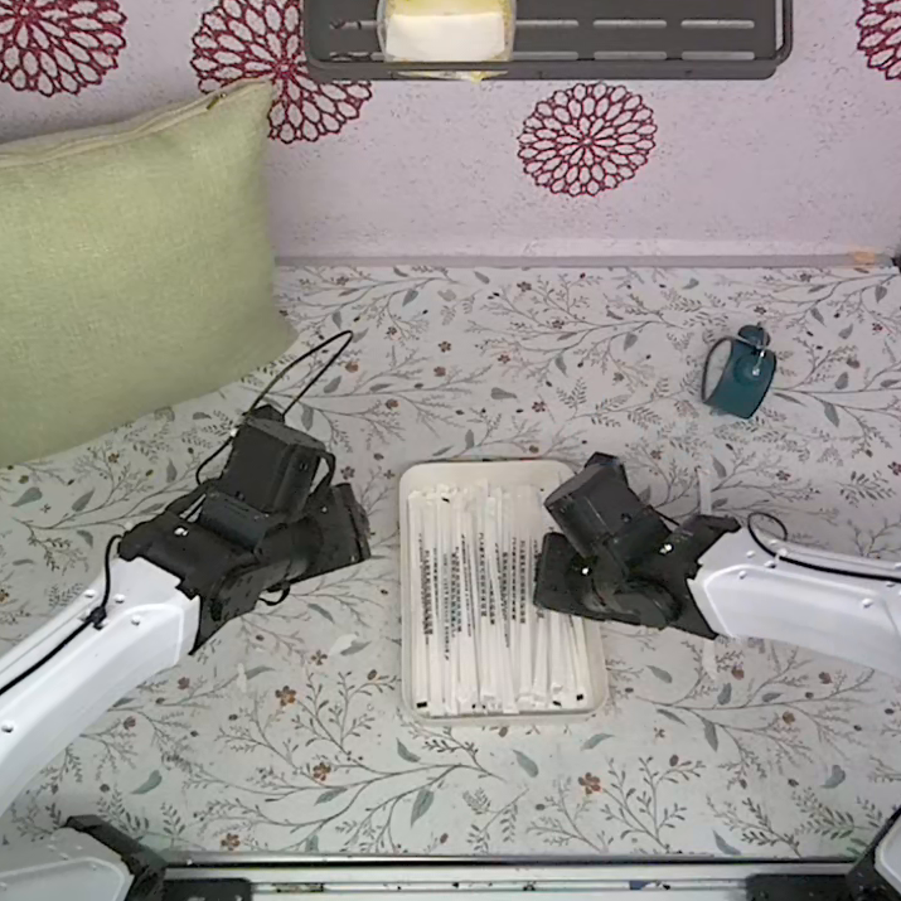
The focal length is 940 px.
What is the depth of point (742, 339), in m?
1.05
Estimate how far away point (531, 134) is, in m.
1.15
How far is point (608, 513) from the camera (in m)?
0.72
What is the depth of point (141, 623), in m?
0.54
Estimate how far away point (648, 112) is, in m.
1.13
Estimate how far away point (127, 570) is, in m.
0.58
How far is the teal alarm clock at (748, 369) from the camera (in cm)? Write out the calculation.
Edge pixels: (734, 413), (761, 325)
Real size ≈ 10.3 cm
Size in pixels = √((761 - 734)² + (413 - 325)²) = 92 px
Distance = focal length × real size / size in pixels = 940 × 10.3 / 92 = 105.2 cm
